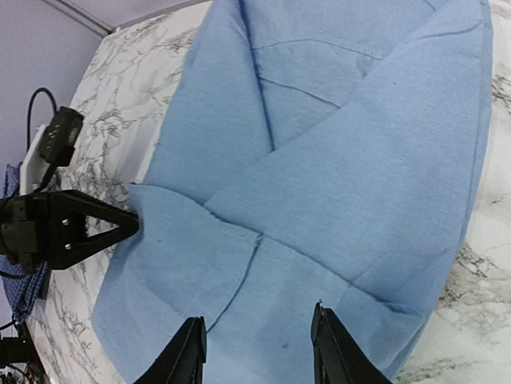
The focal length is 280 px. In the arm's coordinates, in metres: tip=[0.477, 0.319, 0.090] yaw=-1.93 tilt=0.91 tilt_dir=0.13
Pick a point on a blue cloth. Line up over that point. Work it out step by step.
Blue cloth: pixel (313, 176)
Where the gripper would land: (307, 310)
Gap right in the picture ~ 0.009 m
Gap up in the picture ~ 0.077 m
Picture right, in the arm's axes = (cos(yaw), sin(yaw)) = (cos(-1.93), sin(-1.93)) = (-0.352, -0.936)
Picture up, in the arm's axes = (-sin(yaw), cos(yaw)) = (0.936, -0.352)
Move = gap right * picture right + gap up * picture up = 0.009 * (-0.352, -0.936) + 0.077 * (0.936, -0.352) = (0.069, -0.036) m
Target = tip + move = (0.477, 0.319) + (0.069, -0.036) = (0.546, 0.283) m
Length of the move = sqrt(0.069**2 + (-0.036)**2) = 0.078 m
Lined up to begin with (within 0.02 m)? 0.078 >= 0.02, so no
